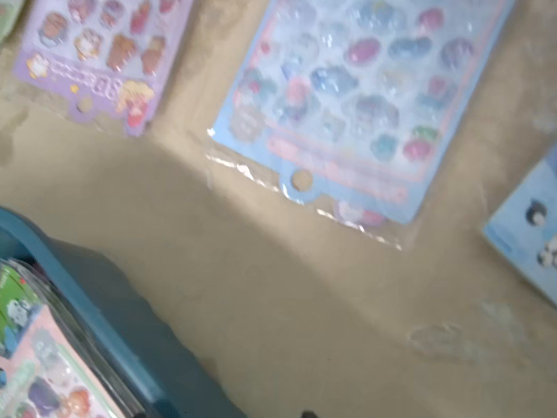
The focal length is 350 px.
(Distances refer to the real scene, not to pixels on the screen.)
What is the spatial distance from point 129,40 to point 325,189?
128 mm

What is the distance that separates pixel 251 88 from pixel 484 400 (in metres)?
0.152

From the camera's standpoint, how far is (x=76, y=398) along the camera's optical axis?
0.122 m

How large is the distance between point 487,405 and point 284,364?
76 millimetres

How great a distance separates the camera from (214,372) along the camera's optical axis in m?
0.153

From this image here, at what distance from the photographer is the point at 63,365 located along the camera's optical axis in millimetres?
124

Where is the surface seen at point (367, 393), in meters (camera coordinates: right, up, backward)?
(0.035, -0.070, -0.145)

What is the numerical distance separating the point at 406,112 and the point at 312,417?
0.118 metres

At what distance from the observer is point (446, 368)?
5.70 inches

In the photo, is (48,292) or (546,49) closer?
(48,292)

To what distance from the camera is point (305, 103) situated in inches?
6.57

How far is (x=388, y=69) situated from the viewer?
164mm

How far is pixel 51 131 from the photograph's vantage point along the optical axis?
185mm

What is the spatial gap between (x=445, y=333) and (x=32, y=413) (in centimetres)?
16.7

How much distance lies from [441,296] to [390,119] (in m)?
0.070

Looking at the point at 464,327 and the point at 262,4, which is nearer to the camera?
the point at 464,327

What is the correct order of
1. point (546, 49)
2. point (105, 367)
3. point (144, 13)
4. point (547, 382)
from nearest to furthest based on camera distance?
point (105, 367), point (547, 382), point (546, 49), point (144, 13)

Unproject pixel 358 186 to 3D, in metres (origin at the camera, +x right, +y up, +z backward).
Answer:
(0.032, 0.008, -0.158)

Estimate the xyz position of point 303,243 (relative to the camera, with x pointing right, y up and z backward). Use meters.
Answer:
(0.010, -0.015, -0.159)

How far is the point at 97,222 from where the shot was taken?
0.172m

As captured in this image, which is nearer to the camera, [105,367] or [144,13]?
[105,367]

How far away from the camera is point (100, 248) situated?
169 millimetres

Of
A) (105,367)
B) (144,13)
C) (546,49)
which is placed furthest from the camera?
(144,13)
